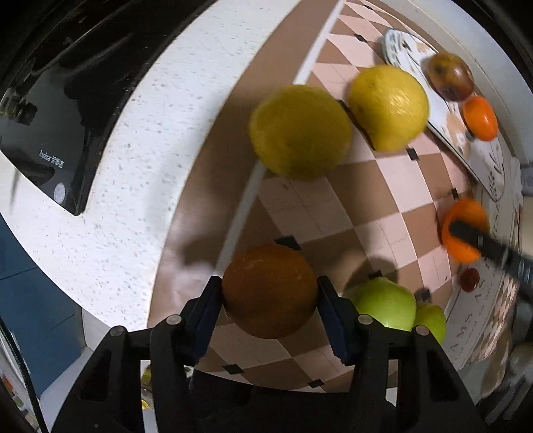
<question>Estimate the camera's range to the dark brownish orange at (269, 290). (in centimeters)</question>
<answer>9.0 cm</answer>
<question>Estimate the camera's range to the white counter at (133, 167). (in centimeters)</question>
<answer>11.3 cm</answer>
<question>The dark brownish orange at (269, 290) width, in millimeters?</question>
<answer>47 mm</answer>
